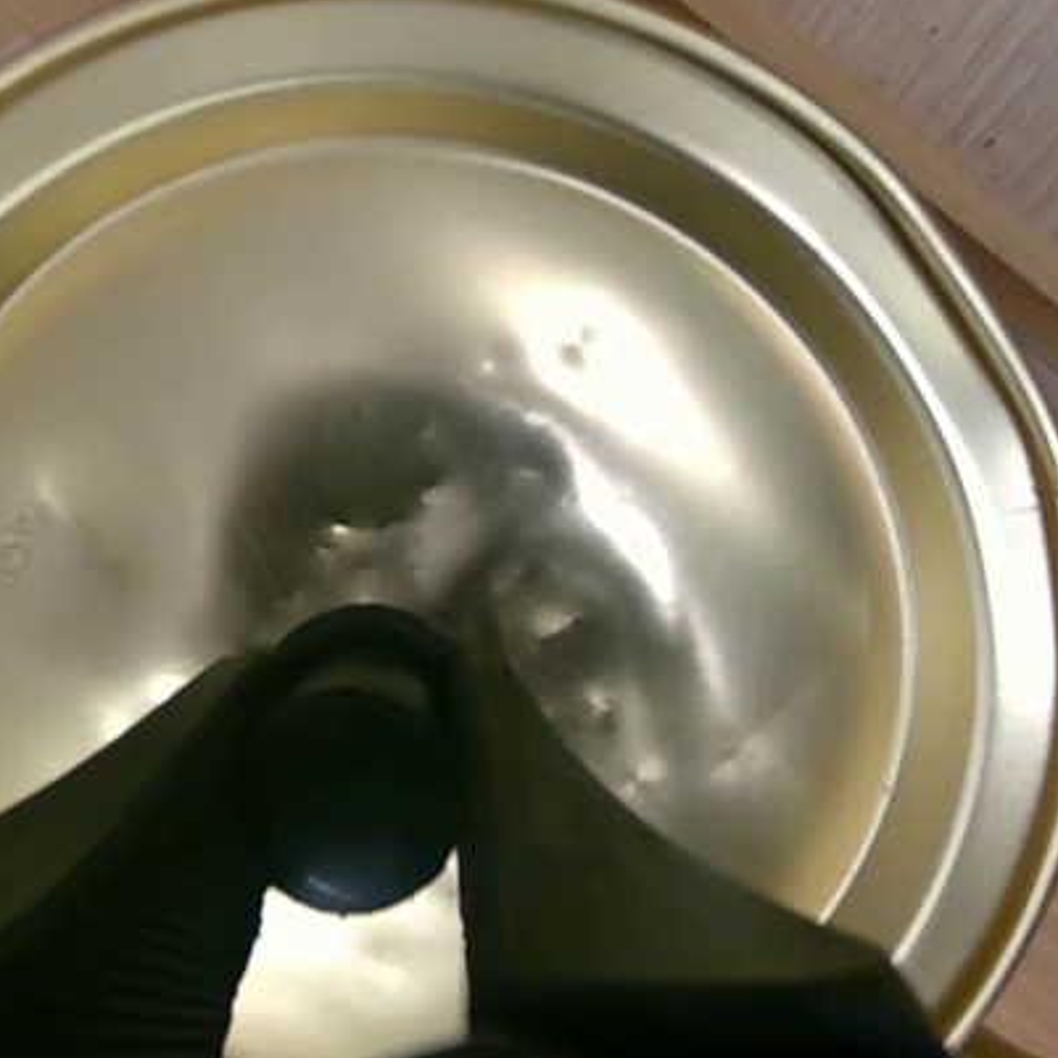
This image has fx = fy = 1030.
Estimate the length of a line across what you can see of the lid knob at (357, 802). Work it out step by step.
Actual span: about 3.6 cm
Edges: (357, 608), (357, 911)
Span in pixels = 911 - 608 = 303 px
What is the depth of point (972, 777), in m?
0.13
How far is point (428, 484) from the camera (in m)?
0.13
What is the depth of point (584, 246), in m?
0.12
